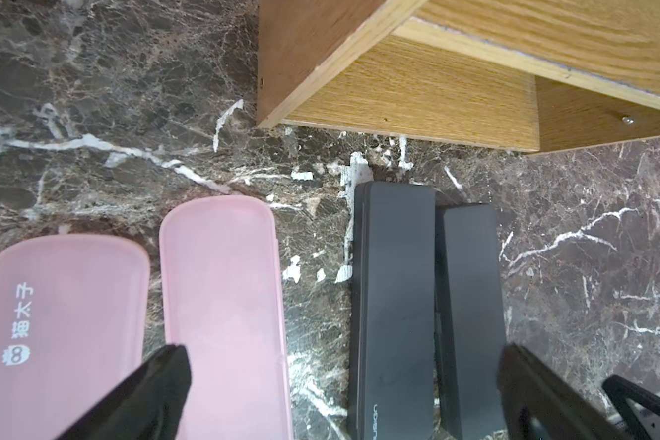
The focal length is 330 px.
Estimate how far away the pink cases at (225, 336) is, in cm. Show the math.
Real size ≈ 7.5 cm
Endpoints: (166, 341), (285, 331)
Apparent size = √((285 - 166)² + (341 - 331)²) = 119 px
Distance from the camera = focal length · real size / apparent size = 330 · 7.5 / 119 = 20.8 cm
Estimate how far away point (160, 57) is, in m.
0.23
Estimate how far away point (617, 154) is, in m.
0.49
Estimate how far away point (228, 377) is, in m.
0.22
